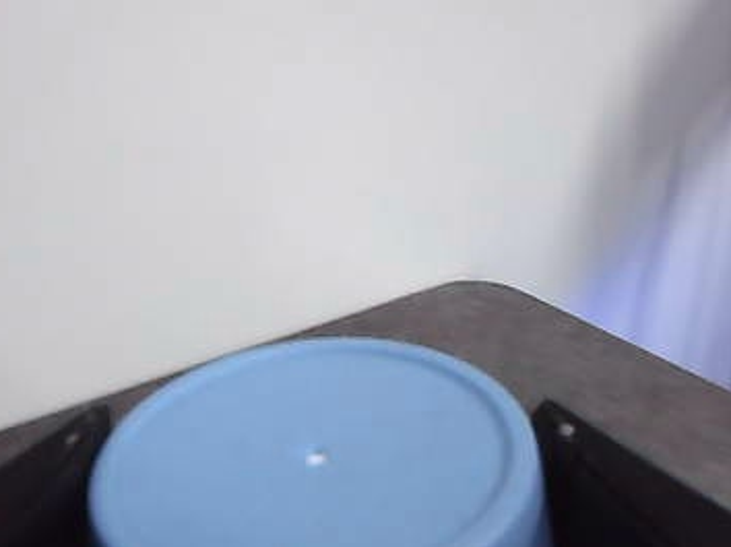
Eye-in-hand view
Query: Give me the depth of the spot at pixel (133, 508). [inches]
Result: roughly 4.2 inches
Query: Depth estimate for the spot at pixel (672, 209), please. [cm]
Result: roughly 117.0 centimeters
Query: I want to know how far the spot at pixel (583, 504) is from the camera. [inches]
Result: roughly 4.4 inches
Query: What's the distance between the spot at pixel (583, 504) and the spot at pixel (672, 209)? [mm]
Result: roughly 1118 millimeters
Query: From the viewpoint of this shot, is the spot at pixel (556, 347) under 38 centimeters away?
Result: nope
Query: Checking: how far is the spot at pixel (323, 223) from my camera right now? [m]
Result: roughly 0.807 meters
